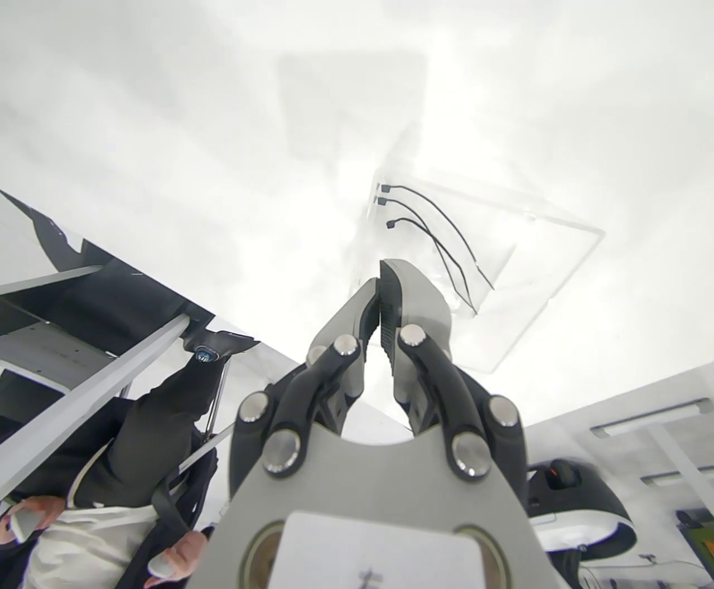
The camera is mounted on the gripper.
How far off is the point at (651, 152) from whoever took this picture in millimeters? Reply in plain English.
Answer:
Somewhere near 118mm.
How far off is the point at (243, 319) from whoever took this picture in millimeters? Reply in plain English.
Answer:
Somewhere near 203mm.
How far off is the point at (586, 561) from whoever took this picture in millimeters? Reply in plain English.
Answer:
Somewhere near 1431mm.
